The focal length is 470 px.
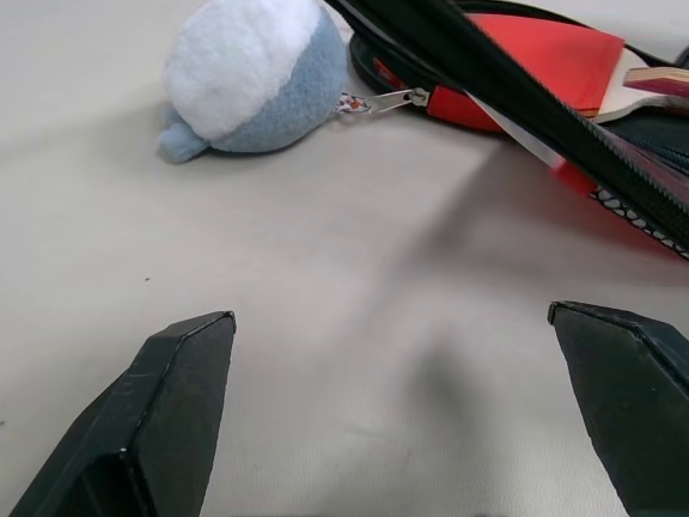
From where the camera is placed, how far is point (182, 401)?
0.073m

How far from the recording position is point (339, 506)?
0.353ft

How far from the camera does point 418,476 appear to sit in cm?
11.4

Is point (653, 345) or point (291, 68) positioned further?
point (291, 68)

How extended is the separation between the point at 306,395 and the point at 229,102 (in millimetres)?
118

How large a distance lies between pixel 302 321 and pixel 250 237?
4.3cm

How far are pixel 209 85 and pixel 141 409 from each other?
5.80 inches

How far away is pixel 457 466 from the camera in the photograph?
116 mm

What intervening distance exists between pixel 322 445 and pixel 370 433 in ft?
0.041

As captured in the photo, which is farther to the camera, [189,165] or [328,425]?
[189,165]

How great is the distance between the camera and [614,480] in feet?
0.258

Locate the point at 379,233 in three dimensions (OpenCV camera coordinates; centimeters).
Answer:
(1.3, -0.9, 17.7)

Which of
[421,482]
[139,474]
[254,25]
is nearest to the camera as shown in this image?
[139,474]

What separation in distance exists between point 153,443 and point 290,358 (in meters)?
0.070

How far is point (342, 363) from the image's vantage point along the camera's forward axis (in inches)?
5.25

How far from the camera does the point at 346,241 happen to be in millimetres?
172

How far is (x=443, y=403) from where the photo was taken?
5.05 inches

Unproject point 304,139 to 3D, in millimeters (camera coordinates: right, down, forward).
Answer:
(-18, -54, 214)

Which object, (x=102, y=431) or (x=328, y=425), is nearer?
(x=102, y=431)

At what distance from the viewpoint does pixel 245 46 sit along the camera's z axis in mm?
176

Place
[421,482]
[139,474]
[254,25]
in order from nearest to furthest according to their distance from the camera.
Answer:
[139,474] < [421,482] < [254,25]

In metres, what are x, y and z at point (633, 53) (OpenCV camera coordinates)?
(0.144, -0.102, 0.234)
